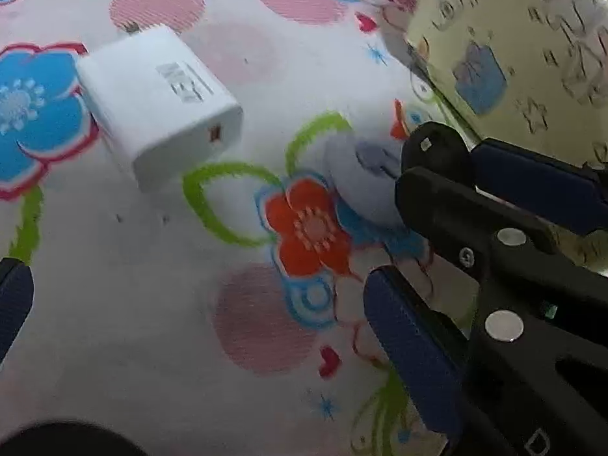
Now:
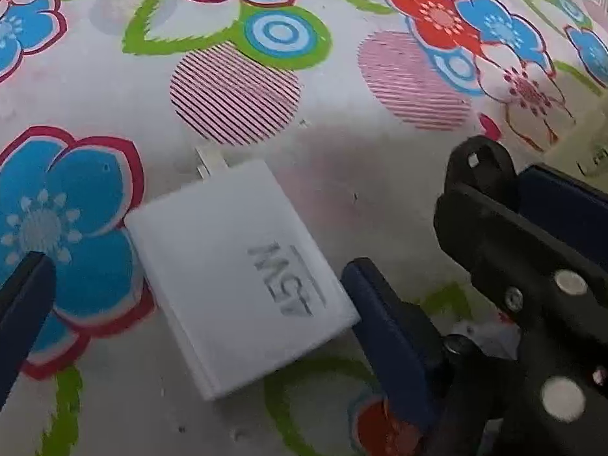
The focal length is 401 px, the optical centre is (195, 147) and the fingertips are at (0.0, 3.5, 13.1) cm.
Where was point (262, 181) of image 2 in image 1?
[166, 34]
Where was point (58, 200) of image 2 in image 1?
[28, 84]
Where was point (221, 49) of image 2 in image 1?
out of view
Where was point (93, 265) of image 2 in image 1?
[53, 116]
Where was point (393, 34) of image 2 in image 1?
out of view
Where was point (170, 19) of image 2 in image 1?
out of view
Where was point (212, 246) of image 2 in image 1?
[132, 69]
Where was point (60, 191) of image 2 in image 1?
[29, 78]
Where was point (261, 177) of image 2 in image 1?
[165, 32]
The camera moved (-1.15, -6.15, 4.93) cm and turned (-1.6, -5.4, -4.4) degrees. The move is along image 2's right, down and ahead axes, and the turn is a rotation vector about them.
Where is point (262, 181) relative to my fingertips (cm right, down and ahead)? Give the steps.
In image 1: (166, 34)
Lens distortion: small
Corrected for the turn = (166, 34) rotated by (1.6, 5.4, 4.4) degrees = (213, 22)
Shift in y = 22 − 181 = -159 px
Pixels from centre = 22 − 147 = -125 px
Depth = (focal length × move down − pixels from centre × move ahead) ÷ shift = (401 × (-6.15) − (-125) × 4.93) ÷ (-159) = (-2466.15 − (-616.25)) ÷ (-159) = -1849.9 ÷ (-159) = 11.6 cm
Right of the camera = (x − centre x) × depth ÷ focal length = (262 − 195) × 11.6 ÷ 401 = 1.9 cm
Down from the camera = (y − centre y) × depth ÷ focal length = (181 − 147) × 11.6 ÷ 401 = 1.0 cm
From the fingertips = (right, down, depth) − fingertips = (1.9, 1.0, 11.6) − (0.0, 3.5, 13.1) = (1.9, -2.5, -1.5) cm
Would the fingertips close on that exact spot? no
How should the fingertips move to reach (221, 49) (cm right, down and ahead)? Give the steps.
In image 1: out of view, so can't triangulate
Depth ≈ 17.8 cm
Right of the camera ≈ 1.2 cm
Down from the camera ≈ -4.5 cm
From the fingertips = (right, down, depth) − fingertips = (1.2, -4.5, 17.8) − (0.0, 3.5, 13.1) = (1.2, -8.0, 4.7) cm
Would the fingertips close on that exact spot? no
